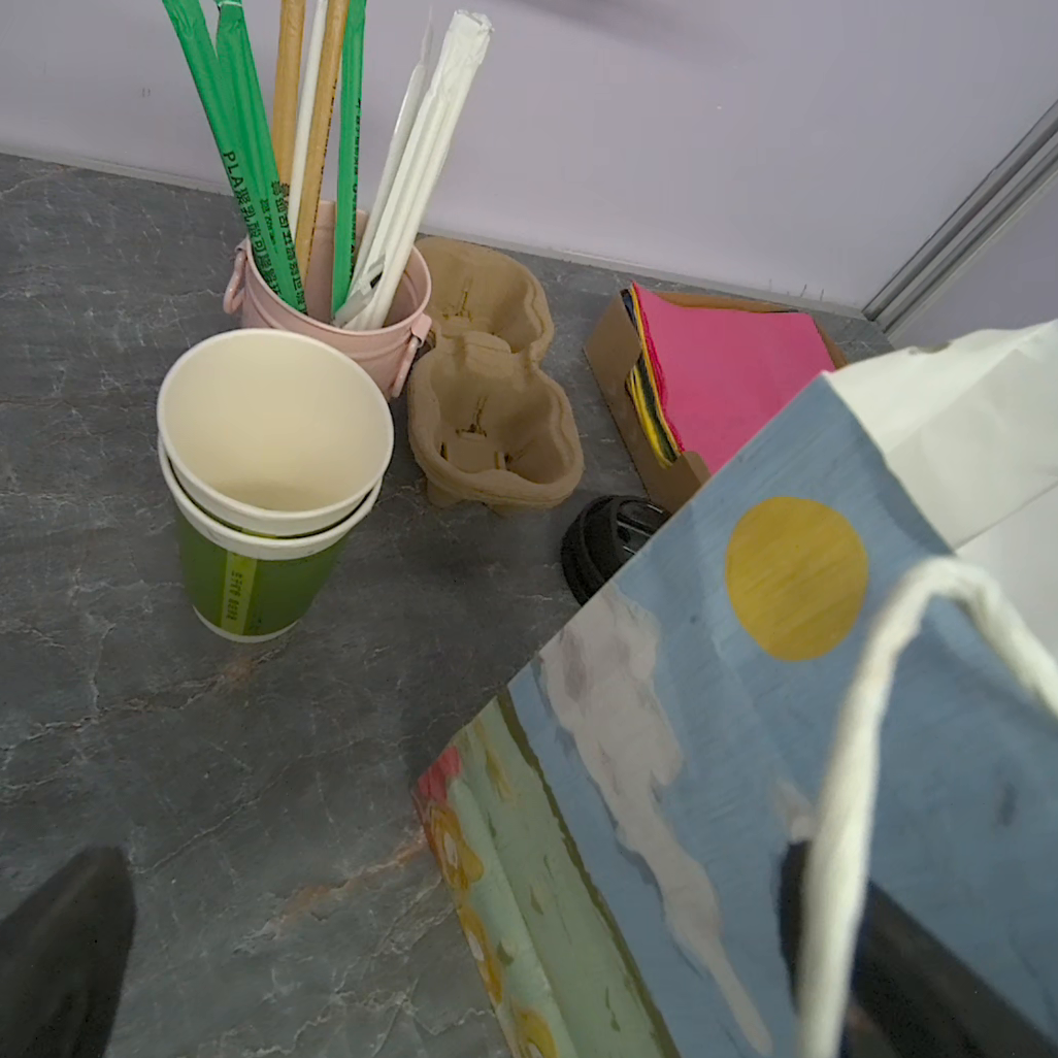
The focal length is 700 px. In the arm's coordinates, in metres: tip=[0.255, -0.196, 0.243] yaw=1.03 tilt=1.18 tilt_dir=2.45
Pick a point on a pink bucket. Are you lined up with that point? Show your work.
Pink bucket: pixel (383, 351)
Where the gripper would land if lowered vertically: (233, 1031)
Error right in the picture: about 0.017 m
Error up in the picture: about 0.248 m
Picture right, in the arm's axes = (cos(yaw), sin(yaw)) = (cos(1.03), sin(1.03)) = (0.515, 0.857)
Picture up, in the arm's axes = (-sin(yaw), cos(yaw)) = (-0.857, 0.515)
Move = error right * picture right + error up * picture up = 0.017 * (0.515, 0.857) + 0.248 * (-0.857, 0.515) = (-0.204, 0.142) m
Goal = tip + move = (0.255, -0.196) + (-0.204, 0.142) = (0.051, -0.054) m
Distance to move = sqrt((-0.204)^2 + 0.142^2) = 0.249 m
Lined up (within 0.02 m)? 0.249 >= 0.02, so no
